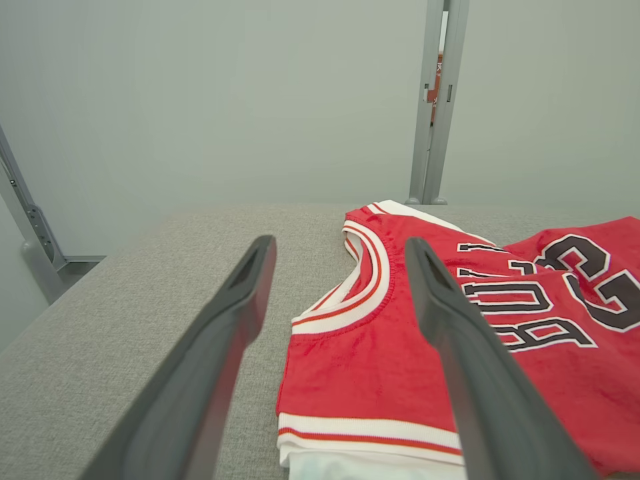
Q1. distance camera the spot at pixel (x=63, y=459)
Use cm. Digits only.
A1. 19.5

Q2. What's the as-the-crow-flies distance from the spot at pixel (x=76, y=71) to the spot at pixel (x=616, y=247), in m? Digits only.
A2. 0.947

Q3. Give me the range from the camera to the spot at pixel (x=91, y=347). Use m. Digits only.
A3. 0.266

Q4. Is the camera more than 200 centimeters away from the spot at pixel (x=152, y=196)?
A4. no

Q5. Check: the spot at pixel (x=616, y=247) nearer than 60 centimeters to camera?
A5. yes

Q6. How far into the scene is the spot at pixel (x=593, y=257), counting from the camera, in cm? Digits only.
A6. 25.6

